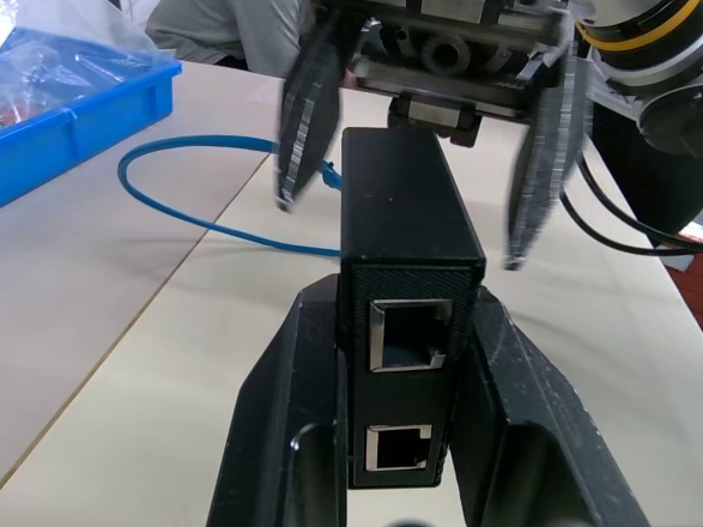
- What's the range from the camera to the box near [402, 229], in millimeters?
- 70 millimeters
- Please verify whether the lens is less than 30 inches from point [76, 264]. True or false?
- true
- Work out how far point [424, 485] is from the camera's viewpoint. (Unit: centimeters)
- 8.6 centimeters
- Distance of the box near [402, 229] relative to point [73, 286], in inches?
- 12.1 inches
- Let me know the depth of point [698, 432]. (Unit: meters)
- 0.273 meters
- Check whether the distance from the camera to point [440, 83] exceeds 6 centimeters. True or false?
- true
